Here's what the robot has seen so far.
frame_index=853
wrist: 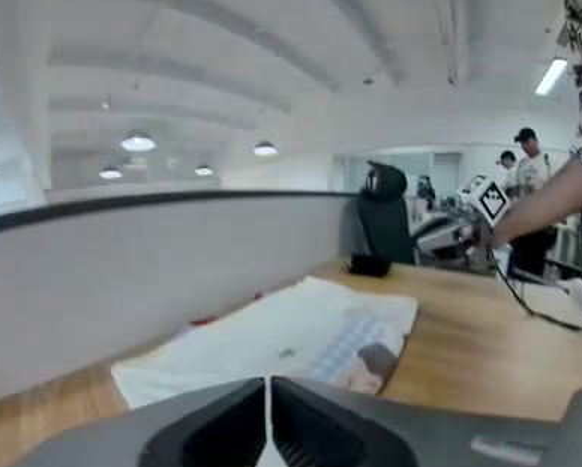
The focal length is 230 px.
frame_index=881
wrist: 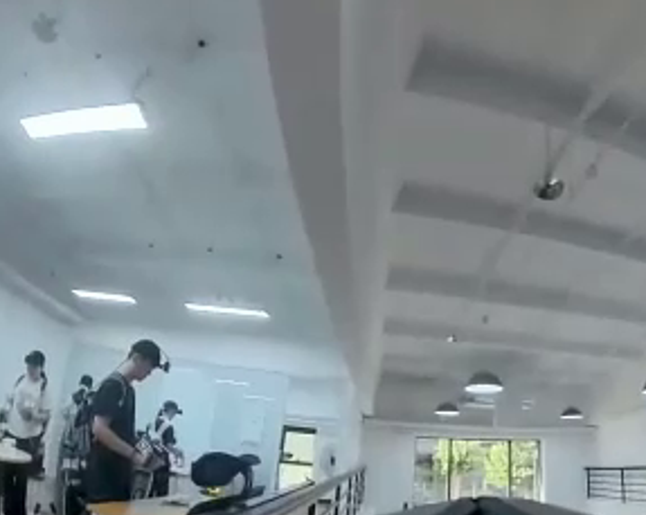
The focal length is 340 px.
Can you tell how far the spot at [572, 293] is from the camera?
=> The spot at [572, 293] has a depth from the camera of 4.14 m.
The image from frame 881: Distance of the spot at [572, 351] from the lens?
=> Looking through the camera, the spot at [572, 351] is about 4.76 m away.
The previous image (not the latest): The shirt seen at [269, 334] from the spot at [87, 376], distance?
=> The estimated distance from the spot at [87, 376] to the shirt seen at [269, 334] is 0.31 m.
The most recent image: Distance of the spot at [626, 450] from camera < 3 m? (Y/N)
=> N
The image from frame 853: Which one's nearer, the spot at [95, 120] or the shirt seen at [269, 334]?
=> Between the spot at [95, 120] and the shirt seen at [269, 334], the lens is nearest to the shirt seen at [269, 334].
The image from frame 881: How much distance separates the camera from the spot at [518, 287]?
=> From the lens, the spot at [518, 287] is about 4.37 m away.
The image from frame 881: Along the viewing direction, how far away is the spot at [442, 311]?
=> The distance from the camera to the spot at [442, 311] is 4.97 m.
